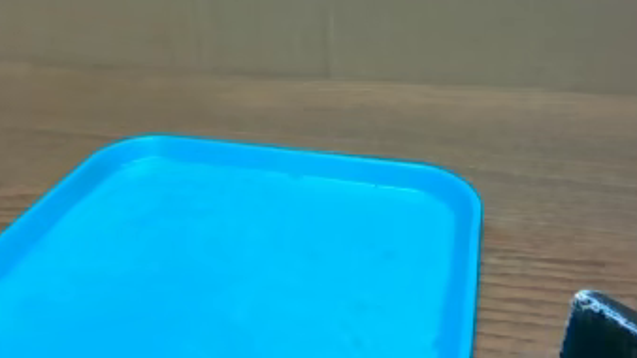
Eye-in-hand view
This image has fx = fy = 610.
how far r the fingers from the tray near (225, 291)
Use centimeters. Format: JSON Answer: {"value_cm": 28.1}
